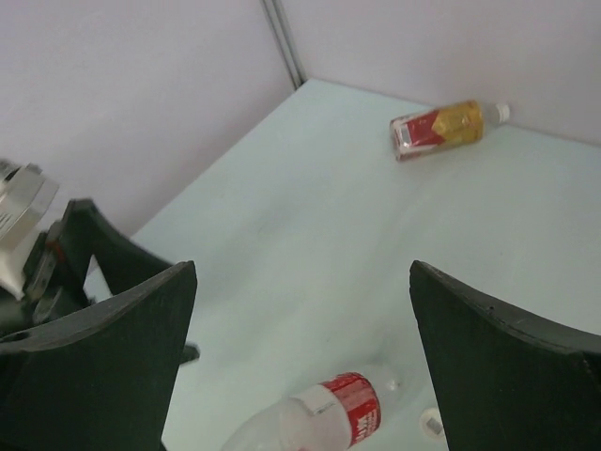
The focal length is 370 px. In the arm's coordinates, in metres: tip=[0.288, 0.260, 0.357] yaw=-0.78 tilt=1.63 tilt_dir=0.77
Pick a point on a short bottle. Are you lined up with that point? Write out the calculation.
Short bottle: at (331, 417)
Where the gripper would land if it went straight down: (402, 448)
Gap right in the image ~ -0.052 m
Gap up in the image ~ 0.009 m
Image right, in the arm's axes = (cos(yaw), sin(yaw)) = (cos(-0.78), sin(-0.78)) = (0.711, -0.703)
Image up, in the arm's axes = (-sin(yaw), cos(yaw)) = (0.703, 0.711)
Move = gap right * image right + gap up * image up = -0.052 * (0.711, -0.703) + 0.009 * (0.703, 0.711) = (-0.031, 0.043) m
New position = tip + move = (0.288, 0.260) + (-0.031, 0.043) = (0.257, 0.303) m
Length of the move = sqrt((-0.031)**2 + 0.043**2) = 0.053 m
Lined up (within 0.02 m)? 0.053 >= 0.02, so no
